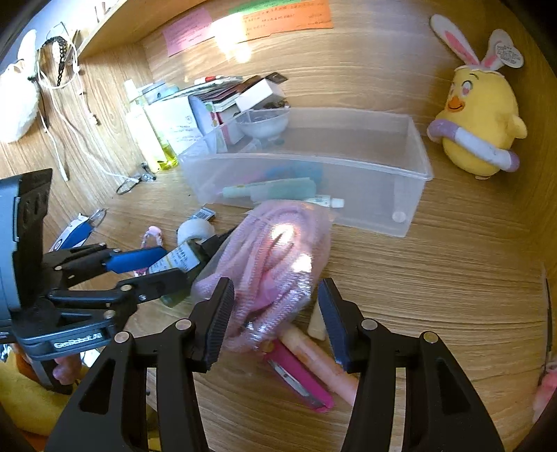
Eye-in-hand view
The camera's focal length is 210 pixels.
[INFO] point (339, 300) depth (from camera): 93 mm
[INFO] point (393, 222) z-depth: 173 mm
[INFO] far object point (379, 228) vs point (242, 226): Point (379, 228)
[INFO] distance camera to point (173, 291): 147 mm
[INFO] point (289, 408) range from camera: 104 mm
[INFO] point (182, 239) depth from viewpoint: 185 mm
